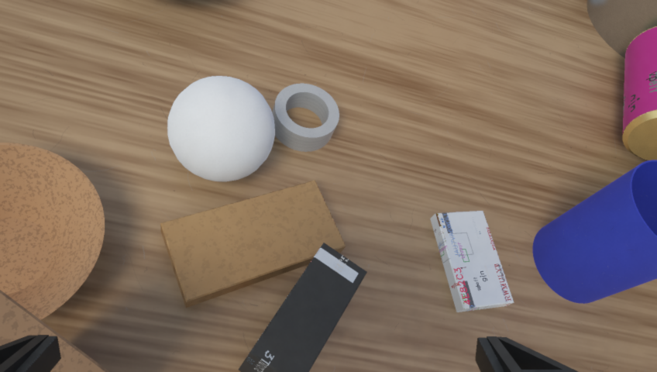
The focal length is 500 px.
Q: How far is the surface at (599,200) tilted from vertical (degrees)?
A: 1°
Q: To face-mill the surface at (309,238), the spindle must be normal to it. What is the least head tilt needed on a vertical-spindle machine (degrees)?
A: 0°
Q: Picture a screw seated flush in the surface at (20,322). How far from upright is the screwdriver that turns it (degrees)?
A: 0°
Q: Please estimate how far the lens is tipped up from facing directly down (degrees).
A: 32°
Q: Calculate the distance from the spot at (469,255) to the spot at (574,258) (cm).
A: 6.9 cm
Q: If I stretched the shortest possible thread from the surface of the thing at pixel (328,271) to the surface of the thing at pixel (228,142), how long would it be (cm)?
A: 6.7 cm
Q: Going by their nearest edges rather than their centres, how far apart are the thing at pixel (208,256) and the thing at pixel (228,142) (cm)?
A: 1.3 cm
